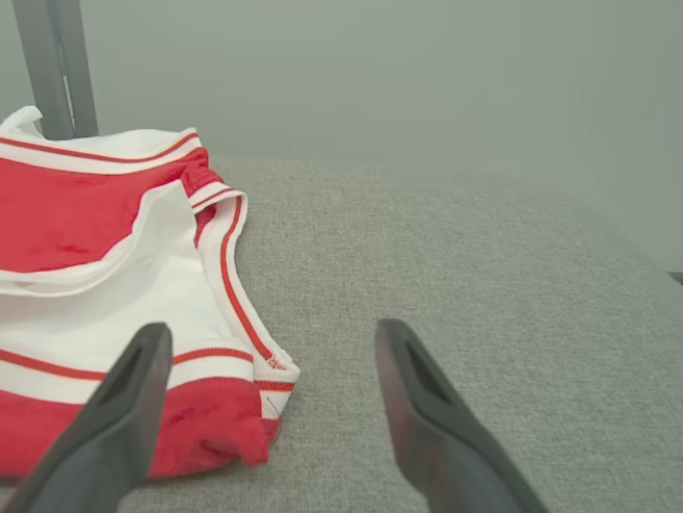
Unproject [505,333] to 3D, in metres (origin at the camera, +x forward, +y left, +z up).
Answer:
(0.263, -0.078, -0.038)

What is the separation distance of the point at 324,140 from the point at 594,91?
0.337m

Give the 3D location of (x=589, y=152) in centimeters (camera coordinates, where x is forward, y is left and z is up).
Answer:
(76.1, -32.9, 13.7)

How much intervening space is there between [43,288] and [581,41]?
26.76 inches

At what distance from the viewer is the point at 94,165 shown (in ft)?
1.027

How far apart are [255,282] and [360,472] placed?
0.362ft

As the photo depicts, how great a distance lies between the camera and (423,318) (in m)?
0.259

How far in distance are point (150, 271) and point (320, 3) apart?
0.492m

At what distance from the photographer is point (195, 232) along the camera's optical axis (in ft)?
0.890

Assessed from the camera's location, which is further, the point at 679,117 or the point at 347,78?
the point at 679,117

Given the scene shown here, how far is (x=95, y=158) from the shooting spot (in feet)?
1.035

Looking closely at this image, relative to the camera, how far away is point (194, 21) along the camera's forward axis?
0.600 metres

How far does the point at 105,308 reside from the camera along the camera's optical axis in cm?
19.6

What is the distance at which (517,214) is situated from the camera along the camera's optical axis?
1.240ft

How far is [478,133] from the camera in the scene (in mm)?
726

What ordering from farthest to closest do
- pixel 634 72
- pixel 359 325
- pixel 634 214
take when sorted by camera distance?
1. pixel 634 214
2. pixel 634 72
3. pixel 359 325

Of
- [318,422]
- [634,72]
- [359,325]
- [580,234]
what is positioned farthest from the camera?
[634,72]

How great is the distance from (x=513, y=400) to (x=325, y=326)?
8.5cm

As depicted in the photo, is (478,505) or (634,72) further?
(634,72)

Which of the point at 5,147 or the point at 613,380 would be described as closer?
the point at 613,380

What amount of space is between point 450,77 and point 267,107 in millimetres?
228

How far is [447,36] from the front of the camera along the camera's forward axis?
0.649 m

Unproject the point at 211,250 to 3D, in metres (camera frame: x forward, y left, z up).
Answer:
(0.256, 0.066, 0.003)
